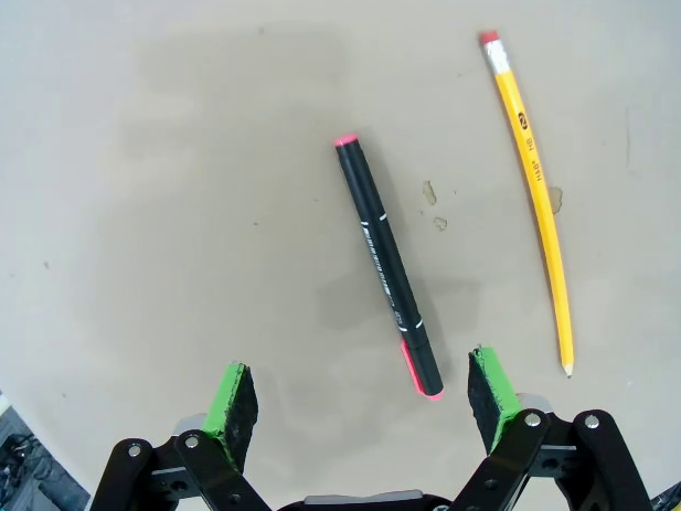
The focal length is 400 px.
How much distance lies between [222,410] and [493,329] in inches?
5.23

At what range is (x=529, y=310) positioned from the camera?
0.590 ft

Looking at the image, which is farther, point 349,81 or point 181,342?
point 181,342

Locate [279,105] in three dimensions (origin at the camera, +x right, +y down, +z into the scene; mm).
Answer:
(-23, -57, 145)

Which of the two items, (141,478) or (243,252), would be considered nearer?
(141,478)

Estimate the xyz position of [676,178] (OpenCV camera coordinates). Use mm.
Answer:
(175, -41, 153)

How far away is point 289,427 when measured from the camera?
20.7cm

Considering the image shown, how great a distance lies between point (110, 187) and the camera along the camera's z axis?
0.155m

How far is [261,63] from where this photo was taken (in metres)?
0.138

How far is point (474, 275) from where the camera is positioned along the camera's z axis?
17.2 centimetres

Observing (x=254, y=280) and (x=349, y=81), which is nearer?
(x=349, y=81)

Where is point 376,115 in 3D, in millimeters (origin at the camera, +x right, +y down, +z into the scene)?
(14, -54, 147)

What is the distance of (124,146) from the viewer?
0.149m

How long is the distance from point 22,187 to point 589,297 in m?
0.294

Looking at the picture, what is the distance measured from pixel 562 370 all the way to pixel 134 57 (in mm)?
262

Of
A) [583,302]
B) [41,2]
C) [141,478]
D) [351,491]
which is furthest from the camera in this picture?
[351,491]

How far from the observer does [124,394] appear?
201 mm

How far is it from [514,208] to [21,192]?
23.6 cm

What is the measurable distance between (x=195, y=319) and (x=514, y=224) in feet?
0.499

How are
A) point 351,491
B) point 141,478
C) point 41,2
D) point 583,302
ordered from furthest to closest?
point 351,491
point 583,302
point 41,2
point 141,478

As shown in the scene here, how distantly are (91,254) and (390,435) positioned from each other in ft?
0.608

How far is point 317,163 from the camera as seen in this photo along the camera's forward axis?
0.504 feet

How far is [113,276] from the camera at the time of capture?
17.1cm
